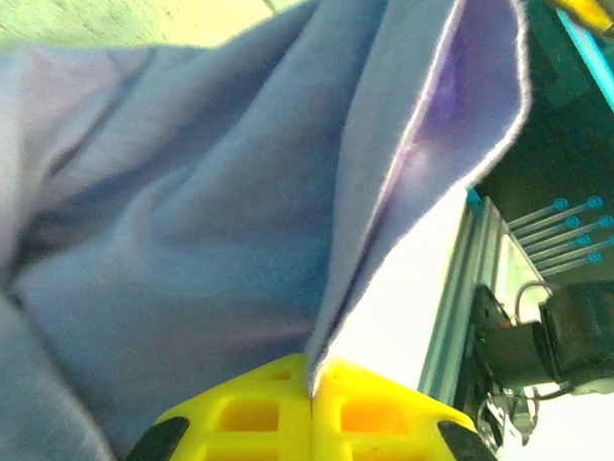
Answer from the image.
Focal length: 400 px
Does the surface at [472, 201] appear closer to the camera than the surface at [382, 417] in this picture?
No

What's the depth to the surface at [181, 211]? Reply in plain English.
I'd estimate 14.8 centimeters.

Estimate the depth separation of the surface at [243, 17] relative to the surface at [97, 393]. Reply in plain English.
Approximately 20.3 centimeters.

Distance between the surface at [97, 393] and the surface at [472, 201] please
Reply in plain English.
The distance is about 59.4 centimeters.

